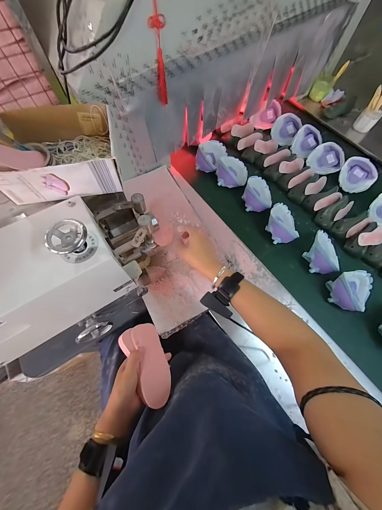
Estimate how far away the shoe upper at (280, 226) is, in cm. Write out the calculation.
Endpoints: (273, 205), (289, 242)
Actual size ≈ 14.8 cm
Size in the image = √((289 - 273)² + (242 - 205)²) = 40 px
Focal length ≈ 200 px
Depth = focal length · actual size / size in the image = 200 · 14.8 / 40 = 74.0 cm
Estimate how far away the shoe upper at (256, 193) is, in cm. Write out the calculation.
Endpoints: (256, 175), (256, 212)
Actual size ≈ 14.3 cm
Size in the image = 212 - 175 = 37 px
Depth = focal length · actual size / size in the image = 200 · 14.3 / 37 = 77.3 cm
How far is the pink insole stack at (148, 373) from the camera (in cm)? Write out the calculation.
Endpoints: (130, 328), (163, 406)
Actual size ≈ 18.0 cm
Size in the image = √((163 - 130)² + (406 - 328)²) = 85 px
Depth = focal length · actual size / size in the image = 200 · 18.0 / 85 = 42.4 cm
